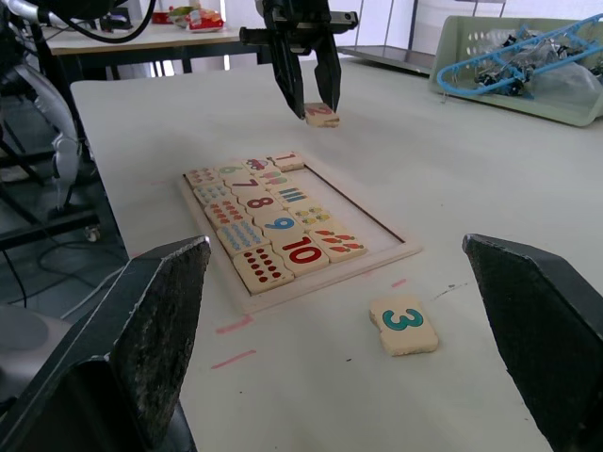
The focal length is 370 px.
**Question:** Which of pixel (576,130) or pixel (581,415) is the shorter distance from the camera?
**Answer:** Pixel (581,415).

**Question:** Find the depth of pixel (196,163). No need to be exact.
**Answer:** About 377 mm.

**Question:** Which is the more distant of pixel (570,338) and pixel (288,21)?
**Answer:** Pixel (288,21).

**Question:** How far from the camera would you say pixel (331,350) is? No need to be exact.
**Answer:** About 182 mm.

